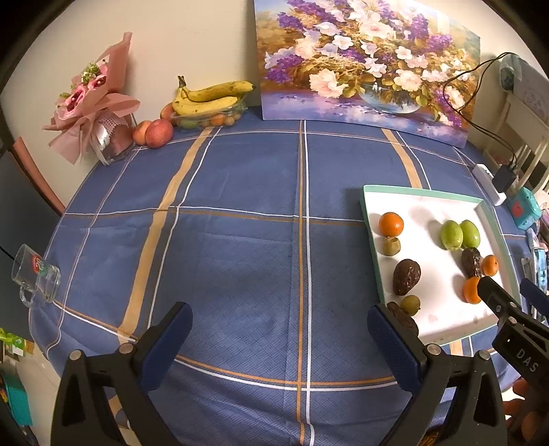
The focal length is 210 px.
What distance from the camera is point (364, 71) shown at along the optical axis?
31.5 centimetres

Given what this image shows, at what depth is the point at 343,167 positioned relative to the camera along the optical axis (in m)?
0.33

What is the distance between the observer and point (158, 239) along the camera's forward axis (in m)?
0.28

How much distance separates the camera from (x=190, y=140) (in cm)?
40.9

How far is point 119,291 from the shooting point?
0.23 m

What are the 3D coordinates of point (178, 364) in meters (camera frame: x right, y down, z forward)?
(-0.111, 0.138, 0.187)

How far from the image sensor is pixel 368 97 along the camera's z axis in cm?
36.1

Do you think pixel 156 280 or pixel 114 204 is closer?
pixel 156 280

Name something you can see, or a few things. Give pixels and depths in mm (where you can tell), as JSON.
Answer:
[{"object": "pink bouquet", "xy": [91, 103]}, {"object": "painting", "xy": [364, 65]}, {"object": "glass mug", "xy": [34, 276]}, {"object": "tray", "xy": [422, 193], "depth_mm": 270}]

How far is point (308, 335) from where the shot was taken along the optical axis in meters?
0.20

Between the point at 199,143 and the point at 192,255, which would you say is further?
the point at 199,143

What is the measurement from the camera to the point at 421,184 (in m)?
0.31

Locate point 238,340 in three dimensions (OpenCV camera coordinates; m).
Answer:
(-0.042, 0.106, 0.204)

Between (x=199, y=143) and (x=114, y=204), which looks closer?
(x=114, y=204)

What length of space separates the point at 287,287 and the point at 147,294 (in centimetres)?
18.3

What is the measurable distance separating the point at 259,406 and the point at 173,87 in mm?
687

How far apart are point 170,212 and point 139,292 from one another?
13.3 centimetres

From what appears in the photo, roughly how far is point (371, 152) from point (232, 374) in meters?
0.42
